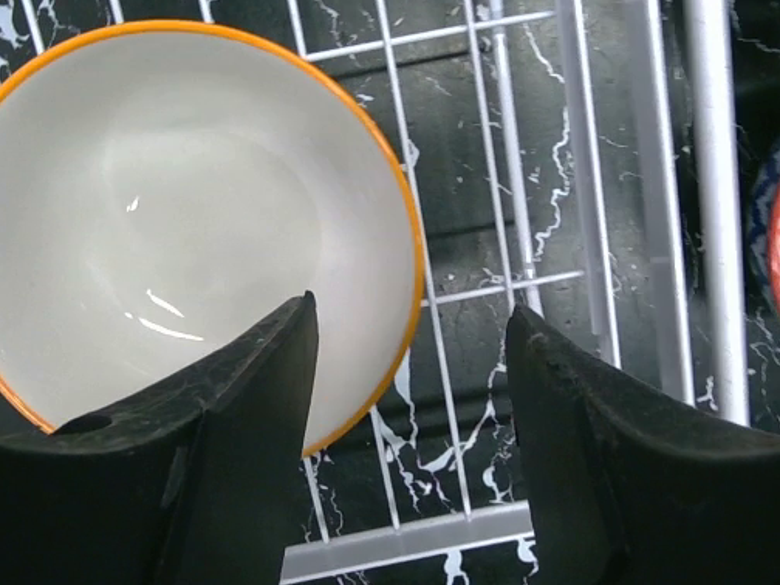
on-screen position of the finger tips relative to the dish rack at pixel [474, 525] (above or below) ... Above.
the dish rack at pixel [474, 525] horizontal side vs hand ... Right.
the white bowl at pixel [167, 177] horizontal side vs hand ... Left.
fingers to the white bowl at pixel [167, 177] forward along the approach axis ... 4 cm.
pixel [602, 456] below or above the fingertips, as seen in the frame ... Below.
